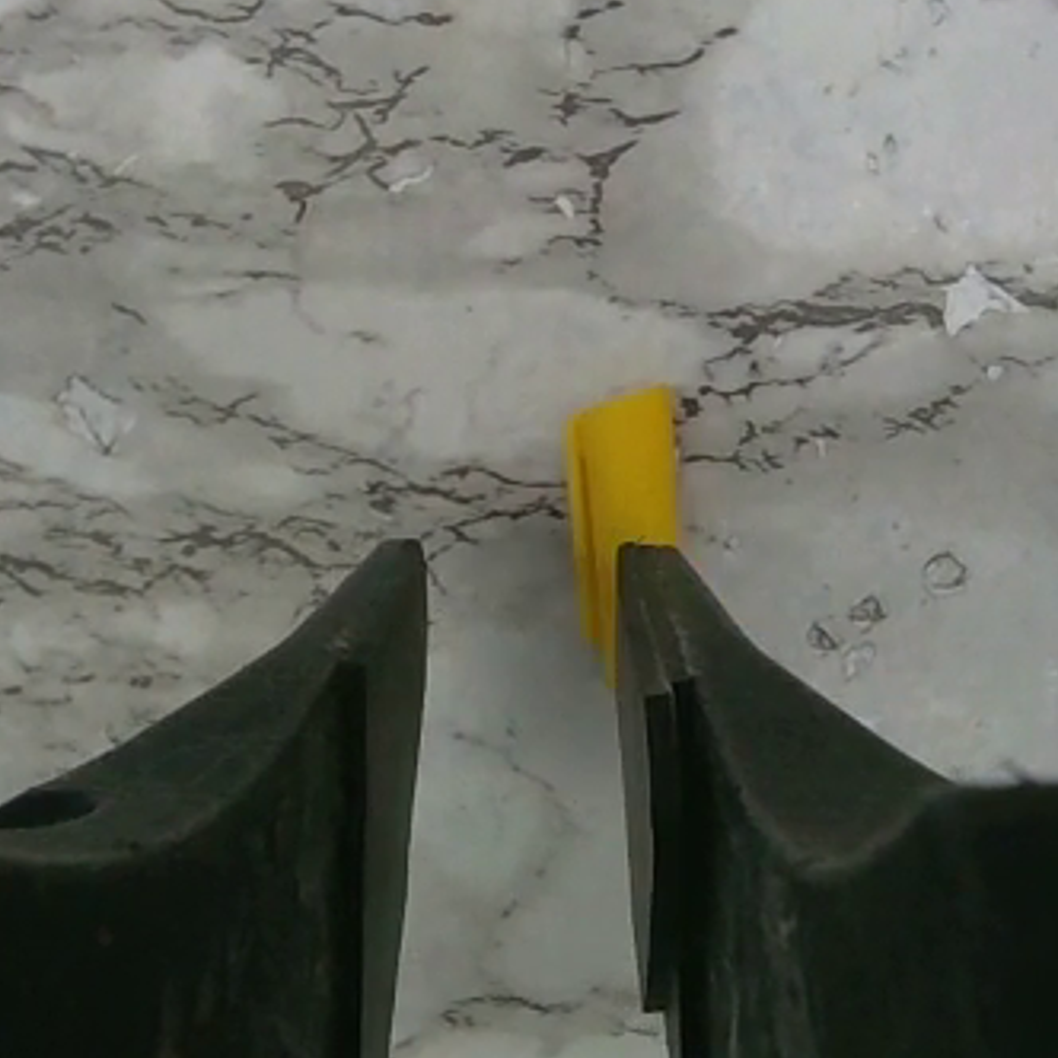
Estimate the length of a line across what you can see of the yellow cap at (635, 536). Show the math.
Physical size: about 1.4 cm
Opposite edges: (575, 536), (677, 536)
Size in pixels = 677 - 575 = 102 px
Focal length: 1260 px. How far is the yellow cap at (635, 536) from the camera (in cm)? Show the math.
Depth = focal length * physical size / size in pixels = 1260 * 1.4 / 102 = 17.3 cm
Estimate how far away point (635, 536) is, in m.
0.168
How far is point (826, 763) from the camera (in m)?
0.082
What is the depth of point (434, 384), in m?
0.174
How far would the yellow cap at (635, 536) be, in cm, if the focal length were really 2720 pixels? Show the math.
Depth = focal length * physical size / size in pixels = 2720 * 1.4 / 102 = 37.3 cm
